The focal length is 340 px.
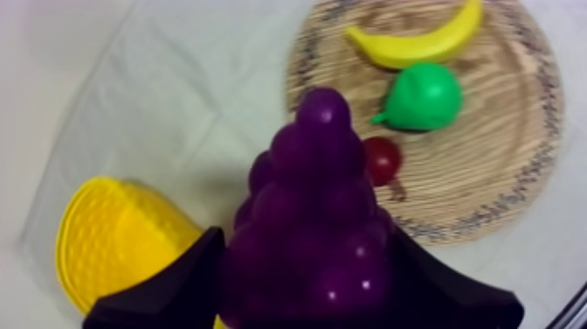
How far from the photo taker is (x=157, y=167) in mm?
422

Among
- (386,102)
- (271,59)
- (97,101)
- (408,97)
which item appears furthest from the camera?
(97,101)

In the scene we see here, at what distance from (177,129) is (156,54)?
0.358ft

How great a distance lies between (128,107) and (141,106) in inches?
0.90

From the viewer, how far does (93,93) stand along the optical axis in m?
0.44

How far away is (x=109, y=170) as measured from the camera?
44.2cm

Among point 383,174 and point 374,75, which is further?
point 374,75

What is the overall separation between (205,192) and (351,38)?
251 mm

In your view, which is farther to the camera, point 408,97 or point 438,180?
point 438,180

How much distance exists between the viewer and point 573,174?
30.5 cm

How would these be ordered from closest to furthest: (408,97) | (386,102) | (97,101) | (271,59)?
(408,97) → (386,102) → (271,59) → (97,101)

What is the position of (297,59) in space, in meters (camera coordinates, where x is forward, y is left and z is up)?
(0.362, -0.004, 0.119)

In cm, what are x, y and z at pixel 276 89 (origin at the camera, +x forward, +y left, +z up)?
(38.0, 1.9, 8.8)

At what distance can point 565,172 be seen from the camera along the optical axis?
30.8 centimetres

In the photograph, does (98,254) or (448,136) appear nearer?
(448,136)

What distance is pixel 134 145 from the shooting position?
429 mm

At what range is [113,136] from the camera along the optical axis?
1.431 ft

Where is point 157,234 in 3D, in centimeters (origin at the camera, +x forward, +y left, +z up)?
(29.9, 12.9, -6.4)

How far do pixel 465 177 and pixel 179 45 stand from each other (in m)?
0.38

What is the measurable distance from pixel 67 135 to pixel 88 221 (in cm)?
17.7

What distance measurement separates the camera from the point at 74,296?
1.139ft

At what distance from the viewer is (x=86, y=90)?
44.3 cm

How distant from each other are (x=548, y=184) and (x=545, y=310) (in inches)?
6.72
